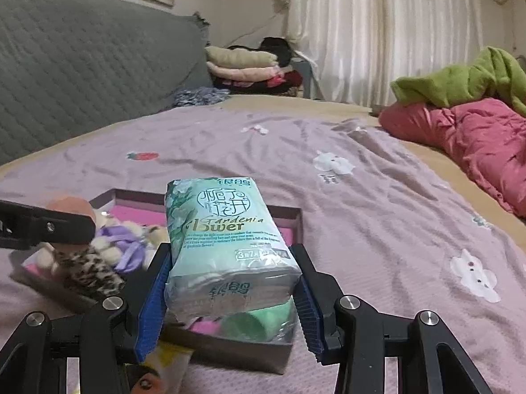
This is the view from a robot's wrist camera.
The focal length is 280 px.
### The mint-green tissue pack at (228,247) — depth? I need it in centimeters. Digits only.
9.9

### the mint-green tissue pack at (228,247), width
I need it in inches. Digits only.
1.8

